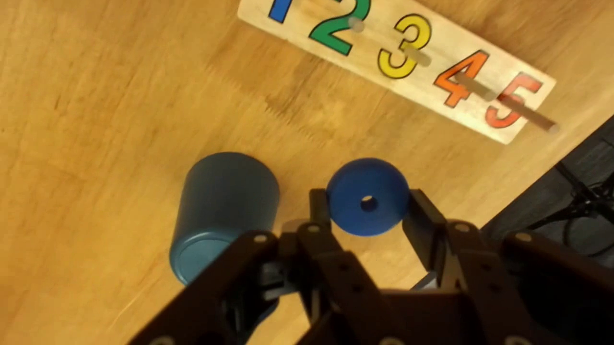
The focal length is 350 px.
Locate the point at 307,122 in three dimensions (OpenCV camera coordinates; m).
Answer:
(0.000, -0.038, 0.257)

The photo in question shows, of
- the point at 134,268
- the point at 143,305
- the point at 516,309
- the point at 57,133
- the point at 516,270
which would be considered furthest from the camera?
the point at 143,305

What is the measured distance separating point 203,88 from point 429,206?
6.71 inches

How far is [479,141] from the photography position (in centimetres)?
27.2

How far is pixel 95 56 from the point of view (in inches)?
8.94

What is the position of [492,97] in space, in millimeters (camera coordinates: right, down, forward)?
(133, -55, 252)

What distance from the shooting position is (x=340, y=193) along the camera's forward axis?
15.7 centimetres

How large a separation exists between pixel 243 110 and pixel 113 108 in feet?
0.293

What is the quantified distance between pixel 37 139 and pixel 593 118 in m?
0.411

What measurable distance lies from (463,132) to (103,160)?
272 millimetres

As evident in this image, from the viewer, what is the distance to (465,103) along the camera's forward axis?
9.98 inches

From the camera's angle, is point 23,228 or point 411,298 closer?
point 411,298

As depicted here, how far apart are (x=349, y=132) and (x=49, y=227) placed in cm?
25.7

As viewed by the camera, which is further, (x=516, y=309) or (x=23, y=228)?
(x=23, y=228)

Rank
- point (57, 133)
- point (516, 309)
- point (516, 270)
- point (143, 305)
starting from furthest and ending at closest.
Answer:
point (143, 305), point (57, 133), point (516, 270), point (516, 309)

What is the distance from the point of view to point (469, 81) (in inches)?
9.62

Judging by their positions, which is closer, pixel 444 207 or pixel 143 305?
pixel 444 207

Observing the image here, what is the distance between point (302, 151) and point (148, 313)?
9.05 inches

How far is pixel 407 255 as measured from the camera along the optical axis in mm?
327

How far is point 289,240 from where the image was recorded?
0.126 meters

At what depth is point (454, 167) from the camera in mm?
282

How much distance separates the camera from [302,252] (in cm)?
11.6

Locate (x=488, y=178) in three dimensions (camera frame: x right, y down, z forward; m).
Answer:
(0.149, 0.003, 0.289)
